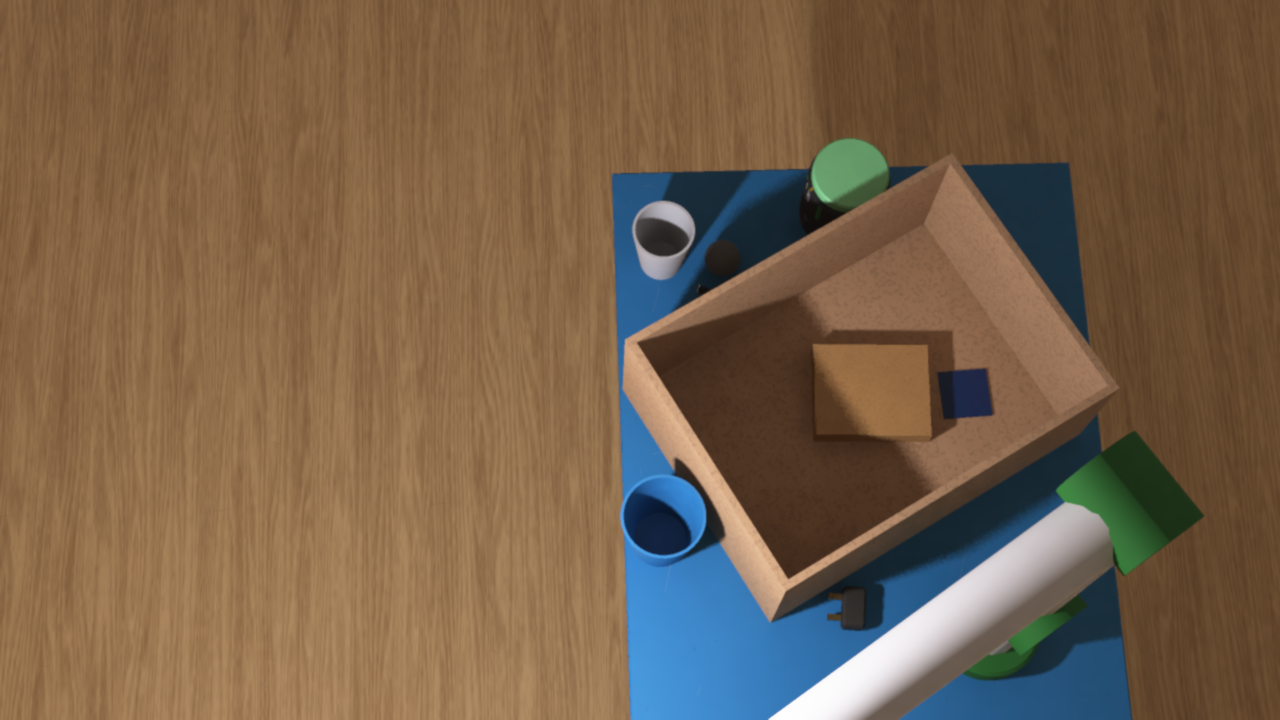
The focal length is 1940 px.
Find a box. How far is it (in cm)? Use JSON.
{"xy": [871, 393], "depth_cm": 208.5}
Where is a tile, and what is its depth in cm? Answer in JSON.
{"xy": [964, 393], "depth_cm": 211.4}
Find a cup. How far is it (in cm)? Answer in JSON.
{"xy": [663, 519], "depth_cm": 206.4}
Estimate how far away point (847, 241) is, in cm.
206.2
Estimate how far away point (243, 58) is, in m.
2.987
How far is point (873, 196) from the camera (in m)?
2.060
